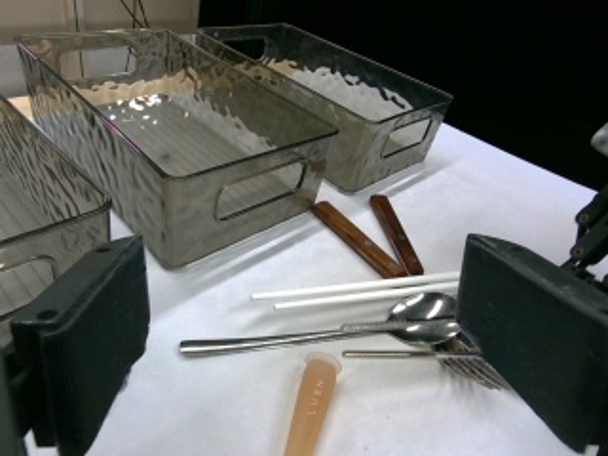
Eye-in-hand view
**Would you say the surface at x=363, y=325 or the surface at x=213, y=149 is farther from the camera?**
surface at x=213, y=149

**How far back from the surface at x=211, y=208 is the surface at x=278, y=35 along the optical axis? Answer in centimeters. Number only.**
31

**Which of the two, the surface at x=352, y=194 or the surface at x=177, y=278, is further from the camera?**
surface at x=352, y=194

**The surface at x=14, y=251: more than 40 centimeters from the lens or not?**
no

